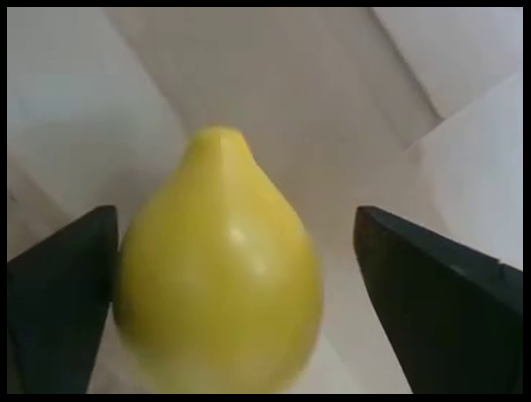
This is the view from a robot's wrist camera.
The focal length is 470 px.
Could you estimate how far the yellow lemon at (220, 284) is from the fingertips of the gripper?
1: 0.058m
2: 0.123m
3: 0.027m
3
